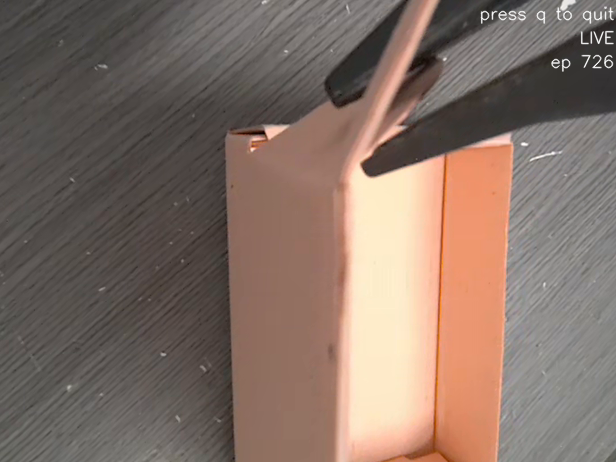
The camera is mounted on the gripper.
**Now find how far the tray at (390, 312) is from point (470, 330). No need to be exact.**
4 cm

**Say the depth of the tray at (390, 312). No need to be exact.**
27 cm

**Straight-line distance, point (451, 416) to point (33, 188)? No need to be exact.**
20 cm

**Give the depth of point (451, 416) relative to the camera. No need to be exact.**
27 cm

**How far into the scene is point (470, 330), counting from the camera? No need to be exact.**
26 cm

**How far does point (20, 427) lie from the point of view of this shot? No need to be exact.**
22 cm

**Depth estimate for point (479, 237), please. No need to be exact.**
25 cm

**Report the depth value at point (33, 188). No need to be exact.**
22 cm

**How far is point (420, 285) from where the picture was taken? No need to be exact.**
27 cm

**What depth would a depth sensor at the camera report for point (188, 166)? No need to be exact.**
24 cm

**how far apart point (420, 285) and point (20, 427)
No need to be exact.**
17 cm

